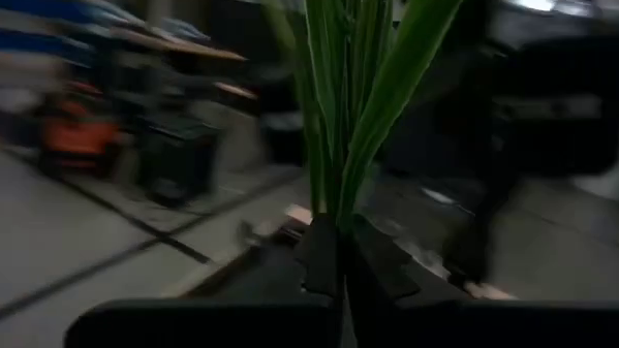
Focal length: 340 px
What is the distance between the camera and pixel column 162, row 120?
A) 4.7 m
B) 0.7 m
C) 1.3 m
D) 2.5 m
D
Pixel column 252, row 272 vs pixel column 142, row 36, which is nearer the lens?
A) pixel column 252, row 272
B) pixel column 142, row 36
A
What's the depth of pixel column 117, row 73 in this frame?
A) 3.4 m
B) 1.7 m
A
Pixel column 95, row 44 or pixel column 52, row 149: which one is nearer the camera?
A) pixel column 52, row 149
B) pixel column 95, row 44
A
